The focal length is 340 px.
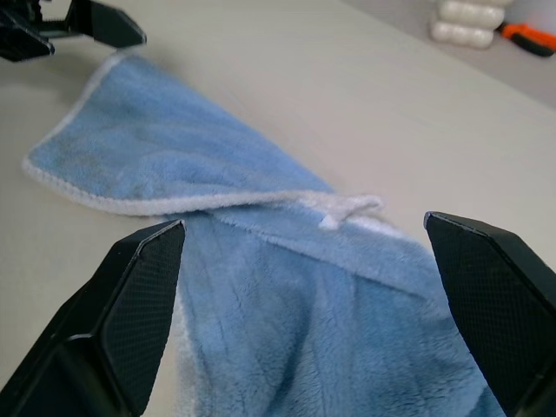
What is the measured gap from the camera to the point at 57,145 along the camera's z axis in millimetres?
265

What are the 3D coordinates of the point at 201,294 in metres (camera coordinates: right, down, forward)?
(-0.040, 0.047, 0.185)

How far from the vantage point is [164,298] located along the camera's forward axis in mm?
84

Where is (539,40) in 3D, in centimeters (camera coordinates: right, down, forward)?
(37.7, -23.8, 48.7)

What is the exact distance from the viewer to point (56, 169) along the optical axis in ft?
0.811

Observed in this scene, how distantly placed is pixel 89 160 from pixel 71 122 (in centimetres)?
5.8

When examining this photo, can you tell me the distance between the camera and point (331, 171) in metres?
0.271

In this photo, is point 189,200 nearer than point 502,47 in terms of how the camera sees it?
Yes

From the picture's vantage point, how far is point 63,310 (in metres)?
0.061

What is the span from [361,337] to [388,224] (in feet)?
0.270

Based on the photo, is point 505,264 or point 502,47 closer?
point 505,264

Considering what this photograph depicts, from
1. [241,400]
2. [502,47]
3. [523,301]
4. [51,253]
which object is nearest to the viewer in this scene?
[523,301]

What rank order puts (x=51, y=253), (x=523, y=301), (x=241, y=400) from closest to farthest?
(x=523, y=301) < (x=241, y=400) < (x=51, y=253)

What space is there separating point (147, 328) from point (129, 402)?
14 millimetres

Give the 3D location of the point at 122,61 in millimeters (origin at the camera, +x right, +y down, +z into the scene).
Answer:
(-154, -147, 343)

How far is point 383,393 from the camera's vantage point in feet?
0.500

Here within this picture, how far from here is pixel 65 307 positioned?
0.061 meters

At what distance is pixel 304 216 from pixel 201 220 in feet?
0.214

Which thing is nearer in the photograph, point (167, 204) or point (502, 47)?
point (167, 204)

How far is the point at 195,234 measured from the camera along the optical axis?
0.691 feet

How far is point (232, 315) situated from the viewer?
0.176m

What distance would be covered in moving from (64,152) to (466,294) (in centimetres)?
28.0

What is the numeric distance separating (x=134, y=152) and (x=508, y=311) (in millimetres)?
253
